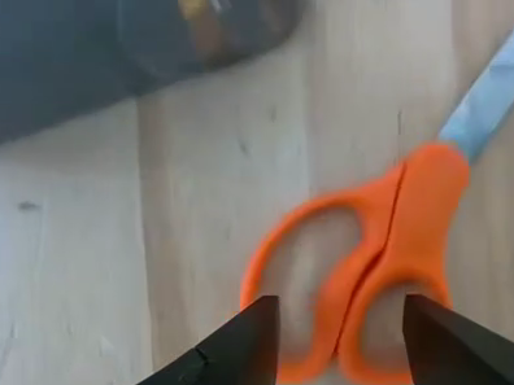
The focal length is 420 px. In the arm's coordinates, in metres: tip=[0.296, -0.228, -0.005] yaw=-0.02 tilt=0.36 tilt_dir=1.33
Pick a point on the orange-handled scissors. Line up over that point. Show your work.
Orange-handled scissors: at (367, 279)
Where the gripper would land: (343, 309)
Error right in the image ~ 0.007 m
Error up in the image ~ 0.008 m
Image right, in the arm's axes = (cos(yaw), sin(yaw)) = (cos(-0.02), sin(-0.02)) = (1.000, -0.020)
Image up, in the arm's axes = (-sin(yaw), cos(yaw)) = (0.020, 1.000)
Move = error right * image right + error up * image up = 0.007 * (1.000, -0.020) + 0.008 * (0.020, 1.000) = (0.007, 0.008) m
Goal = tip + move = (0.296, -0.228) + (0.007, 0.008) = (0.303, -0.220) m
Length of the move = sqrt(0.007**2 + 0.008**2) = 0.011 m
Already lined up (within 0.02 m)? 0.011 < 0.02, so yes
